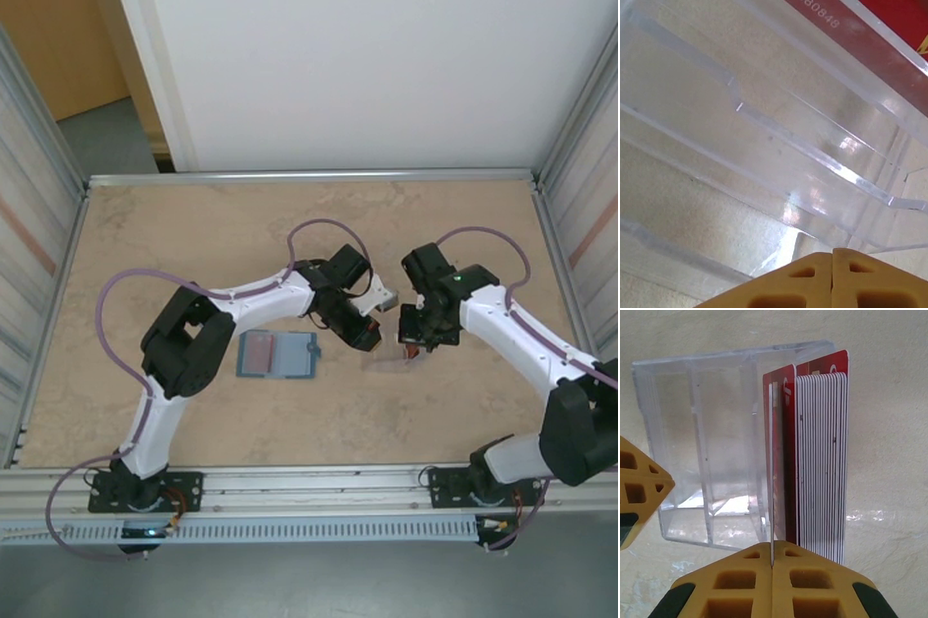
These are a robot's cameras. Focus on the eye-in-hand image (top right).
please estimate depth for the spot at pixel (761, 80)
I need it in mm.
130
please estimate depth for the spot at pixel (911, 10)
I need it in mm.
80
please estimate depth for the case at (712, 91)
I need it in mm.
125
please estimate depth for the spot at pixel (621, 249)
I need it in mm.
118
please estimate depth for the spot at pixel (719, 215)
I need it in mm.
128
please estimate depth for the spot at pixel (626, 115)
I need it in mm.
116
